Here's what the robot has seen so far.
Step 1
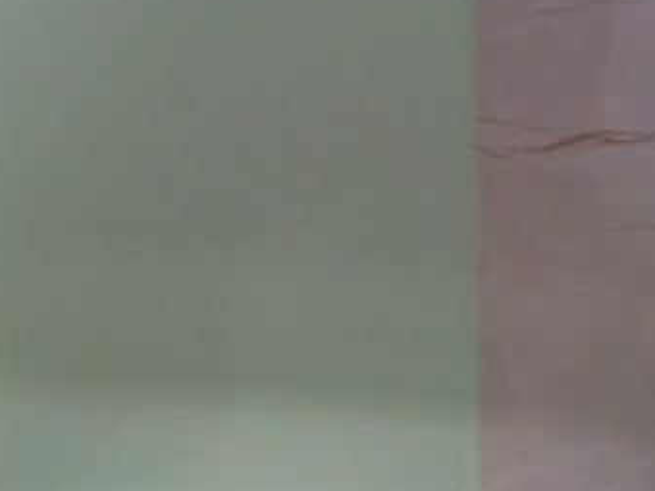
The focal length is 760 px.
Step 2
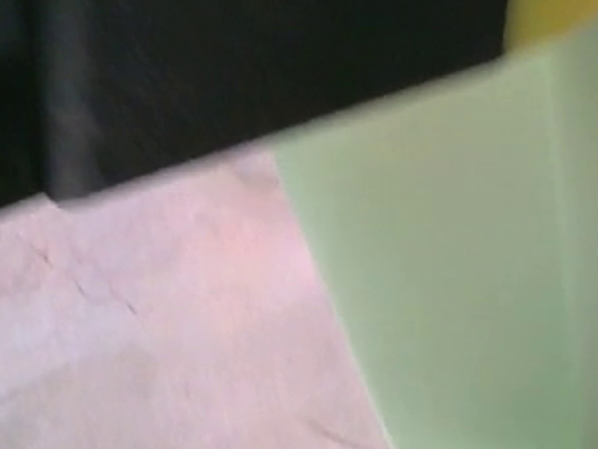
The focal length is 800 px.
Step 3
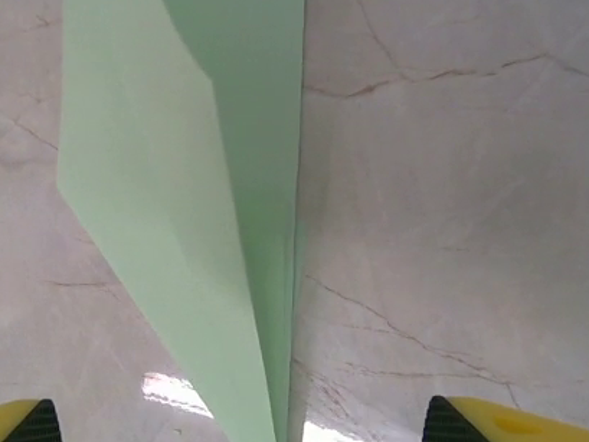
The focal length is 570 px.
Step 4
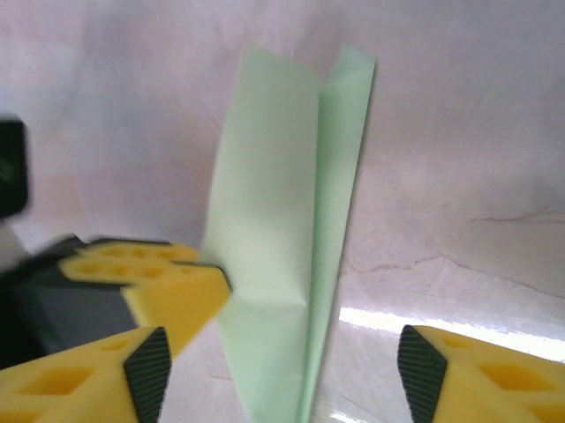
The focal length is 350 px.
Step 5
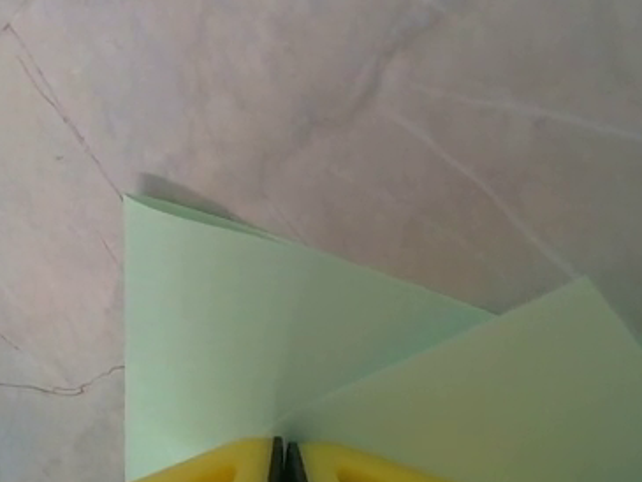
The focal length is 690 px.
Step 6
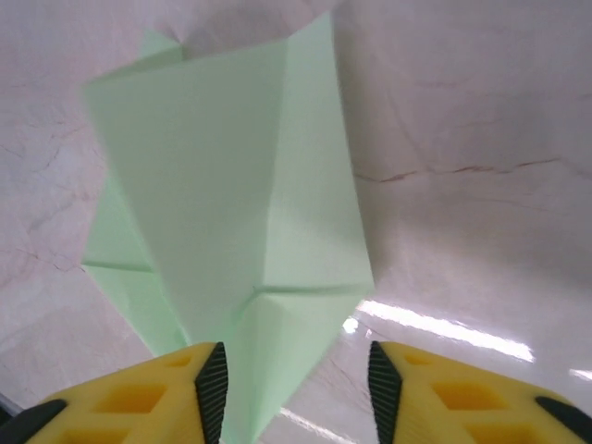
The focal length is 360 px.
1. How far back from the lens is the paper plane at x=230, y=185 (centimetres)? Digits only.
13.5
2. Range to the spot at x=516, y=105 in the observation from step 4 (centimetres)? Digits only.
9.6
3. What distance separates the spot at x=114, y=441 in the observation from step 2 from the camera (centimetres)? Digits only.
22.3
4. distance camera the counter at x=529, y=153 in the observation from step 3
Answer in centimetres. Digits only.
15.4
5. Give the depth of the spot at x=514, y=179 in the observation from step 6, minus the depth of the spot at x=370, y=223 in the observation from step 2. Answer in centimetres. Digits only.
-2.8
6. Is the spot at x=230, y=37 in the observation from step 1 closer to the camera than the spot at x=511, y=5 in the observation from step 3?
yes
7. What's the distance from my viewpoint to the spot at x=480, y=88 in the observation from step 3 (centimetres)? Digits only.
15.7
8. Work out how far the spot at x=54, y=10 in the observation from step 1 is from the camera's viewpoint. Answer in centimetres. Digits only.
8.6
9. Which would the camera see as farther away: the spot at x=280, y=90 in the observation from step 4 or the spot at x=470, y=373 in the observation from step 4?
spot at x=280, y=90 in the observation from step 4
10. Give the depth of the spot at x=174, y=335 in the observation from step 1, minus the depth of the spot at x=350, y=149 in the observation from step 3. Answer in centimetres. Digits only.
-7.2
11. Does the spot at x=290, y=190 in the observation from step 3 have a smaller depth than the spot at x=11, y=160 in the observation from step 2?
no
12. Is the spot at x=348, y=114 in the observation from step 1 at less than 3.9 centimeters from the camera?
no
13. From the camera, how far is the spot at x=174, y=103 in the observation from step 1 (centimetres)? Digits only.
8.7
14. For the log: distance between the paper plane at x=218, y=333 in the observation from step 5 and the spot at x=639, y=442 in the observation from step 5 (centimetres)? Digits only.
5.0
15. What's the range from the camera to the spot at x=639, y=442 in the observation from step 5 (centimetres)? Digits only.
6.7
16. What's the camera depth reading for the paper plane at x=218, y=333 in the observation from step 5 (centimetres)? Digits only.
9.1
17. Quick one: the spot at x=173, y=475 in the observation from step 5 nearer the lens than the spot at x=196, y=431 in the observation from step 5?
yes
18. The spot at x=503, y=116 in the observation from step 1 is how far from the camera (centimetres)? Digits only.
8.1
